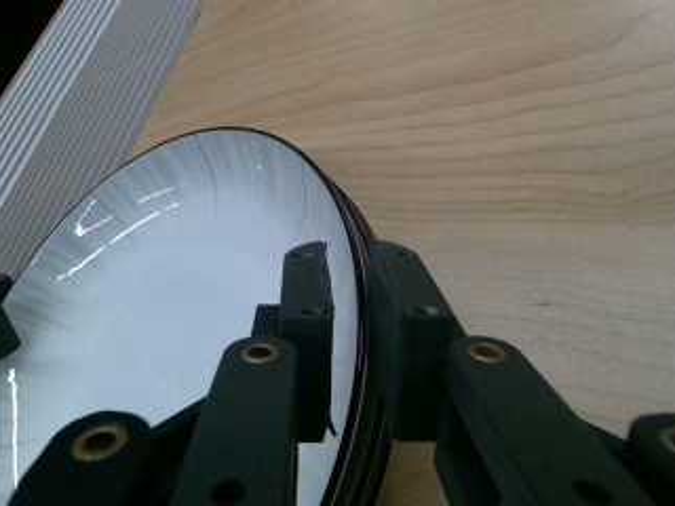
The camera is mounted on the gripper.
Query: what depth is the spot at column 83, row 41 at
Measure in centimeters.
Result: 44.6 centimeters
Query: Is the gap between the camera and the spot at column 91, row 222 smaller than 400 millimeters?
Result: yes
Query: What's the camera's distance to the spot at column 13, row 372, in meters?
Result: 0.183 meters
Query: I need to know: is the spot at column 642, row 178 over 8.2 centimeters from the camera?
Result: yes
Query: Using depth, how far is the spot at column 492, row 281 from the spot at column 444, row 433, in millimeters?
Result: 84 millimeters
